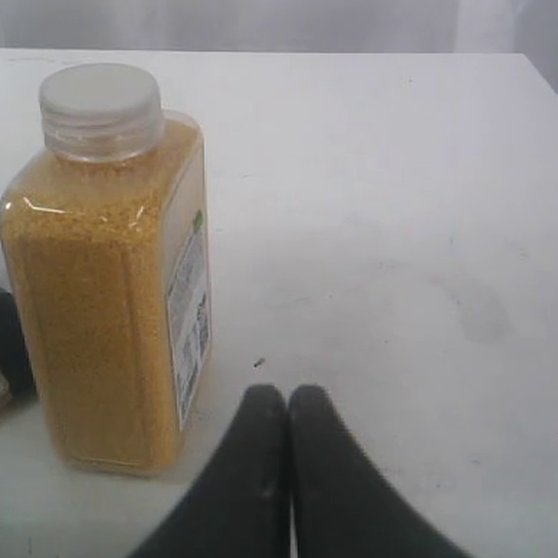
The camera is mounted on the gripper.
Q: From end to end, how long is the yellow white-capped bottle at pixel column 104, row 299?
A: Approximately 16.5 cm
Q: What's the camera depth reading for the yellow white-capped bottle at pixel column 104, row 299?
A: Approximately 24.5 cm
